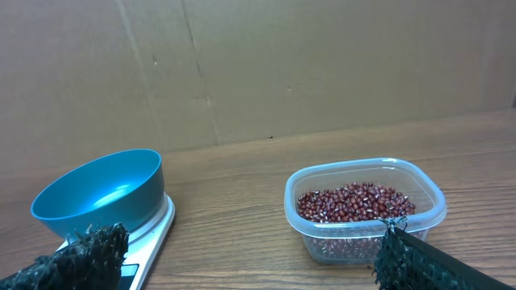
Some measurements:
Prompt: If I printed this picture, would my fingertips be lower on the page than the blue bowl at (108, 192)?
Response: yes

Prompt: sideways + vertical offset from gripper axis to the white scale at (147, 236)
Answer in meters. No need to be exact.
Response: left 0.15m, down 0.19m

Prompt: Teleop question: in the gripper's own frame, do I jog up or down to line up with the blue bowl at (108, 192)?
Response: down

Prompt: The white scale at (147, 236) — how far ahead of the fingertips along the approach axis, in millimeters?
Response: roughly 199mm

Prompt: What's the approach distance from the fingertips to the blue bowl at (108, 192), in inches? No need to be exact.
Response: roughly 11in

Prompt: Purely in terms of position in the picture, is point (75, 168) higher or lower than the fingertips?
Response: higher

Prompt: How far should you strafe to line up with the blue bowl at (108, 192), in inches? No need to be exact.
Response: left 10in

